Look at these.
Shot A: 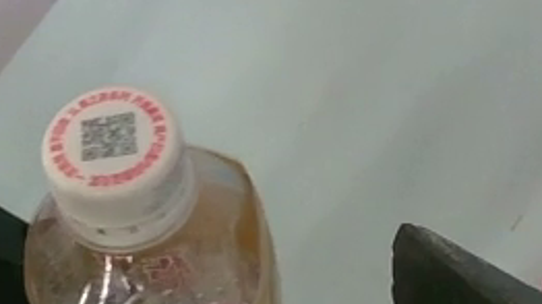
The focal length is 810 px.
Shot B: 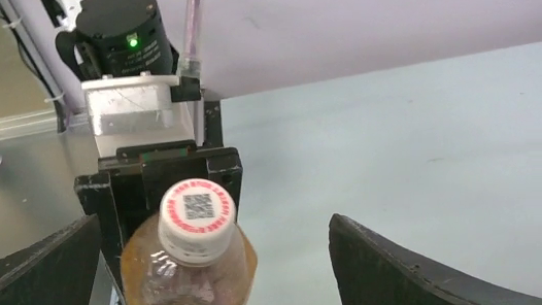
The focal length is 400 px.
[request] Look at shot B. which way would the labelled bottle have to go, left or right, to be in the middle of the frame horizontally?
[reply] right
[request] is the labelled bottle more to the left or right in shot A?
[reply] left
